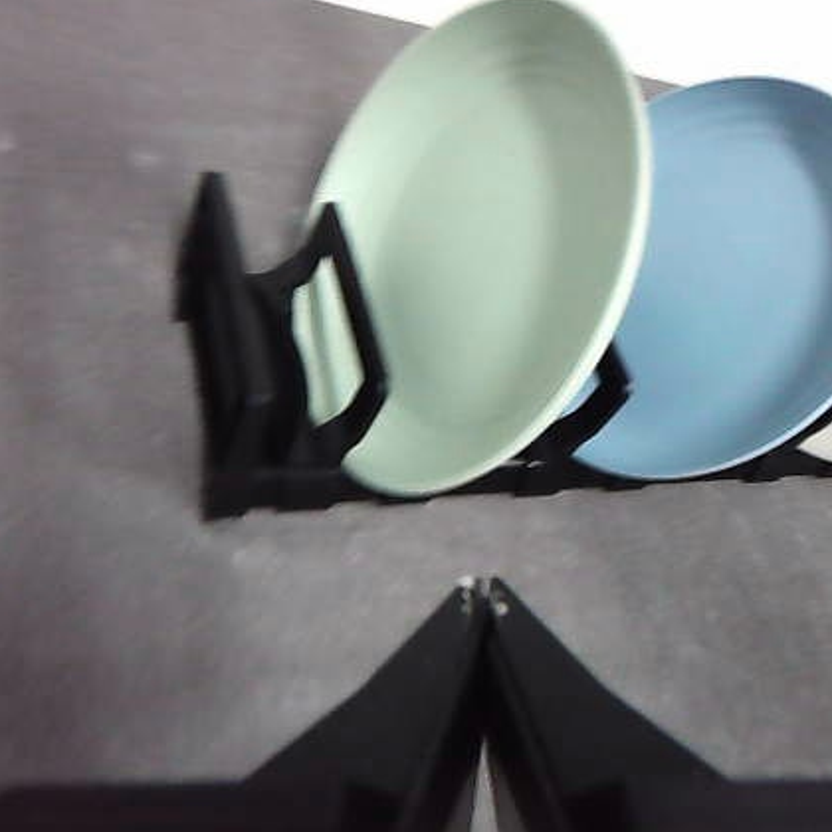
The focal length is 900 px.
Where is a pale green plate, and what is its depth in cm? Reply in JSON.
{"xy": [488, 179], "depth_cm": 38.0}
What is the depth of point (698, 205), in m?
0.453
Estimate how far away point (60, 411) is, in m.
0.367
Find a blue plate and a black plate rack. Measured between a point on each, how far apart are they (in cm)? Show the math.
Blue plate: at (773, 252), depth ~ 42.2 cm
Black plate rack: at (226, 302), depth ~ 34.1 cm
Offset in the image plane ~ 23.5 cm
Depth offset = 42.2 - 34.1 = 8.1 cm
Straight-line distance = sqrt(offset in the image plane**2 + depth offset**2) = sqrt(23.5**2 + 8.1**2) = 24.9 cm
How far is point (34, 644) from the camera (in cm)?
30.9
